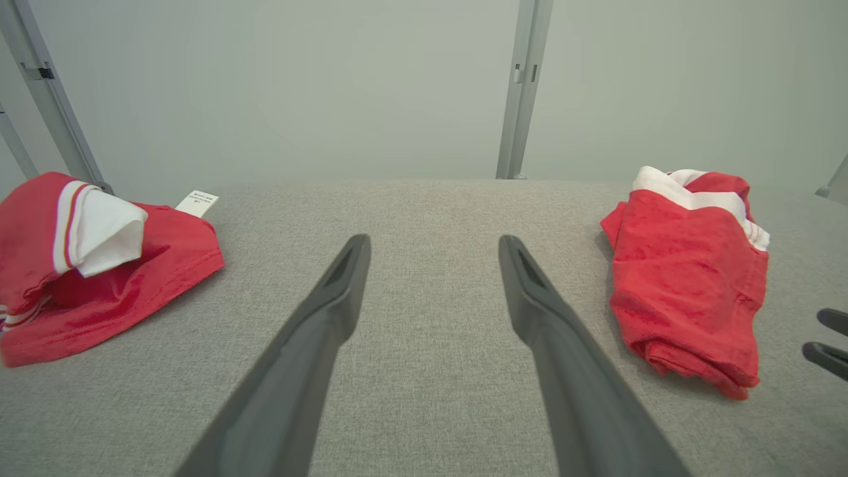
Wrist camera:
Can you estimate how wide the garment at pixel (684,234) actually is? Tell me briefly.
The physical width of the garment at pixel (684,234) comes out to 114 millimetres.

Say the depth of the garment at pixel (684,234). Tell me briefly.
Along the camera's viewing axis, the garment at pixel (684,234) is 251 millimetres out.

